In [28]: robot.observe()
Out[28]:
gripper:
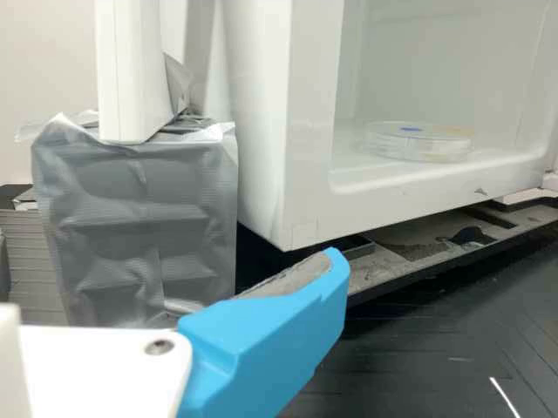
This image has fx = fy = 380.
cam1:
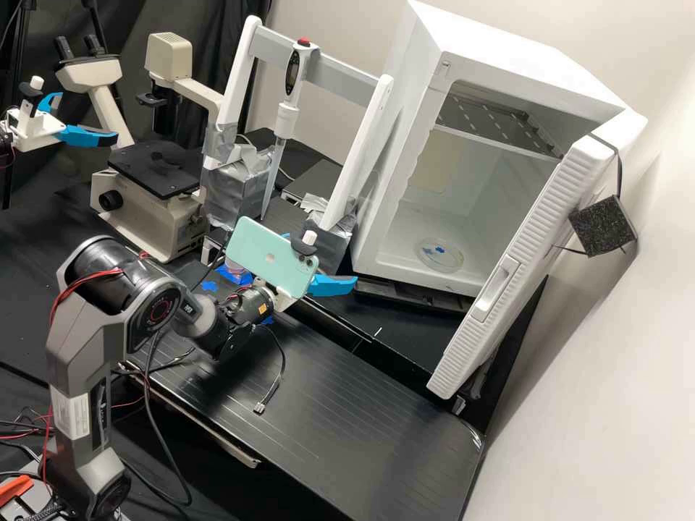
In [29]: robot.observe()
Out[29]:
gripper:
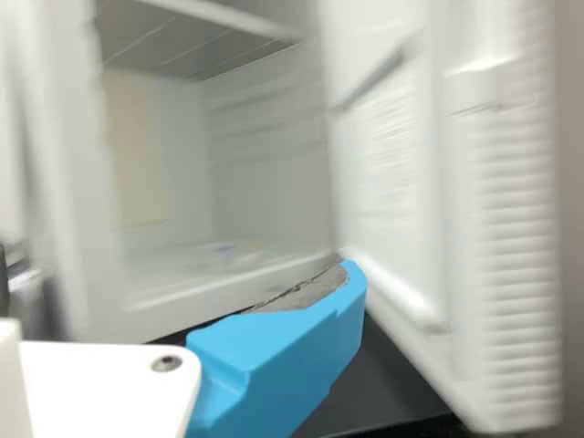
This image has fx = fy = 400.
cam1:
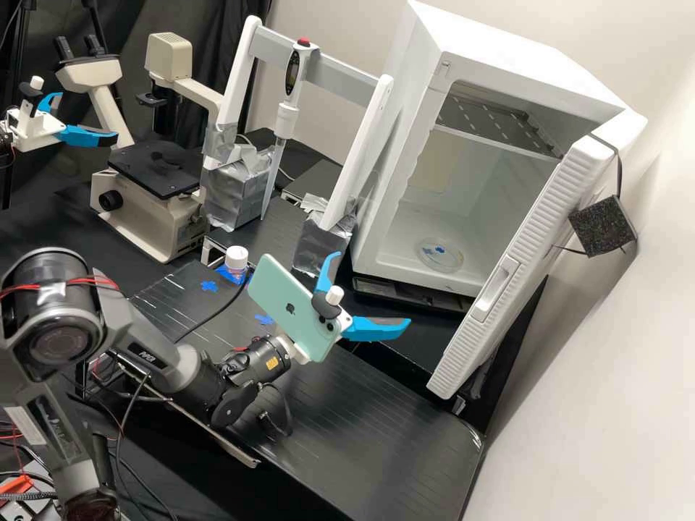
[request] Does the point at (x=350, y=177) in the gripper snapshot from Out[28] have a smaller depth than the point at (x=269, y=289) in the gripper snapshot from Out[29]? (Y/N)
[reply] Y
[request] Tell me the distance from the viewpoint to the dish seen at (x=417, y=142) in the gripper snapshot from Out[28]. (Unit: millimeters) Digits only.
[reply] 306
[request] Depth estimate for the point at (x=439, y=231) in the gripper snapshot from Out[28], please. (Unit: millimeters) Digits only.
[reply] 311
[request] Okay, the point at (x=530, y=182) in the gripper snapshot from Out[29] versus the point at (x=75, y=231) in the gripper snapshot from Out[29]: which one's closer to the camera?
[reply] point at (x=530, y=182) in the gripper snapshot from Out[29]
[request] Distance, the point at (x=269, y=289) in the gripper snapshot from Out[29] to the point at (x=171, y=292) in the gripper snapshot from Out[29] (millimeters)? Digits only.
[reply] 109
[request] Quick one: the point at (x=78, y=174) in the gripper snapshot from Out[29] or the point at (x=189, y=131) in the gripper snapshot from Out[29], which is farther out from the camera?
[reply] point at (x=189, y=131) in the gripper snapshot from Out[29]
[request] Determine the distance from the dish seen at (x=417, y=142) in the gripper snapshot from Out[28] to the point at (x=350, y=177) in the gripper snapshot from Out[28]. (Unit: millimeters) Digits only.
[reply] 92
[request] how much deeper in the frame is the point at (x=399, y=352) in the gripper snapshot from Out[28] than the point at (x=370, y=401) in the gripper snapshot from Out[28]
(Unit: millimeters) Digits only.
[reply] 31
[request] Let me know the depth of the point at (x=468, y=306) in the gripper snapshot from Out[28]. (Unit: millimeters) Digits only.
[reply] 249
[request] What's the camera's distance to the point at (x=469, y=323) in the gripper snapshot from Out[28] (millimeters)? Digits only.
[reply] 232
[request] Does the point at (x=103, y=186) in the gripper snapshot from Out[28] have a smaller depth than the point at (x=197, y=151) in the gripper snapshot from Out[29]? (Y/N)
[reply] Y
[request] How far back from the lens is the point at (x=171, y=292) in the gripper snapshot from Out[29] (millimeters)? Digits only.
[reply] 364
